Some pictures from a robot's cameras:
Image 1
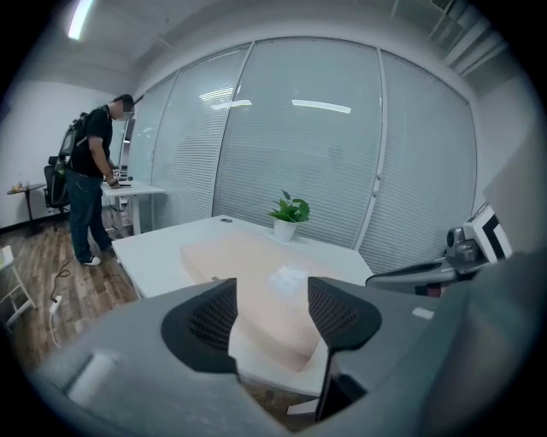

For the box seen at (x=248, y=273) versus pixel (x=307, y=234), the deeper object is pixel (x=307, y=234).
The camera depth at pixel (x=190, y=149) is 95.7 cm.
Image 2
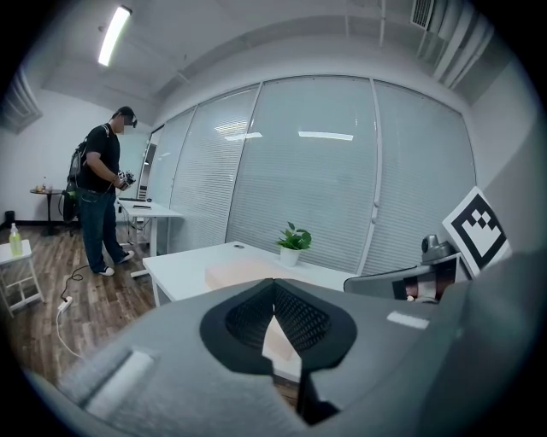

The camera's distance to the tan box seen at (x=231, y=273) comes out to 34.4 cm.
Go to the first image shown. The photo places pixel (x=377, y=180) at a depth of 62.4 cm.
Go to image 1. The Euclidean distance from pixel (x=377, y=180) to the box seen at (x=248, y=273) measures 83.4 cm.
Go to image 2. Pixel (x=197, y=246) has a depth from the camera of 125.7 cm.
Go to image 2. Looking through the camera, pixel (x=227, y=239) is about 109.7 cm away.
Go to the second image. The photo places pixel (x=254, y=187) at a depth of 101.2 cm.
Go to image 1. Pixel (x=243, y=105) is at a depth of 76.6 cm.
